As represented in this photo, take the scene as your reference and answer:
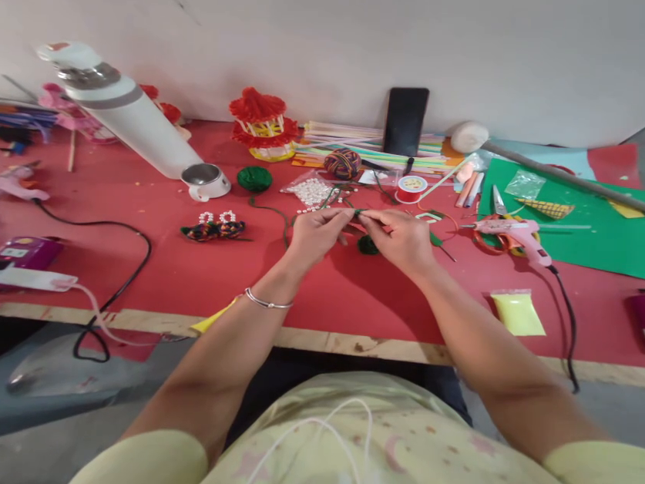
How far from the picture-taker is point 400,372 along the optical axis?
1.361 ft

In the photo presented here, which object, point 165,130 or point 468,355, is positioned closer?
point 468,355

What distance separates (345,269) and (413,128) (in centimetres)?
39.5

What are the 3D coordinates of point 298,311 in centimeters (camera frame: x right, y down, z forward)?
(-3.3, 13.4, 36.6)

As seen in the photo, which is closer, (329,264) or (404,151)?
(329,264)

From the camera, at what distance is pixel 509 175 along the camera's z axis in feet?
1.464

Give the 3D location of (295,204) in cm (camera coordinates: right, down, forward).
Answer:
(-5.0, -9.6, 46.6)

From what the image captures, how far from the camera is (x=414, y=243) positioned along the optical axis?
28.9 centimetres

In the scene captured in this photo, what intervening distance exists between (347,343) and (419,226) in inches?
9.12

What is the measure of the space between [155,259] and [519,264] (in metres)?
0.597

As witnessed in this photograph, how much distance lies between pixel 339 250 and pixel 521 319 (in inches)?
11.63

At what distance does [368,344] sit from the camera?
0.336 meters

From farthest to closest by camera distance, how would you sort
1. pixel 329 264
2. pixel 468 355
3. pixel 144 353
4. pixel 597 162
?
pixel 144 353 > pixel 597 162 > pixel 329 264 > pixel 468 355

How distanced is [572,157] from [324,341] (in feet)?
2.339

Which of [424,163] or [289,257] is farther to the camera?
[424,163]

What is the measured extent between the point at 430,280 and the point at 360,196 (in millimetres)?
257

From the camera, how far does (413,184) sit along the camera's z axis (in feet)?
1.355

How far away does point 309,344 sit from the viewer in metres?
0.345

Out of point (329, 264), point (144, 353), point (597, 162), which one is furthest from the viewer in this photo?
point (144, 353)

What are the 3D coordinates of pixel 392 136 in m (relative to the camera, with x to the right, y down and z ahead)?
(0.143, -0.288, 0.471)

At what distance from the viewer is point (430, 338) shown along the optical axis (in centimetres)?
33.2

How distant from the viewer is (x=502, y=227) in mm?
367

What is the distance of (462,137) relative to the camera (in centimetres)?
45.6
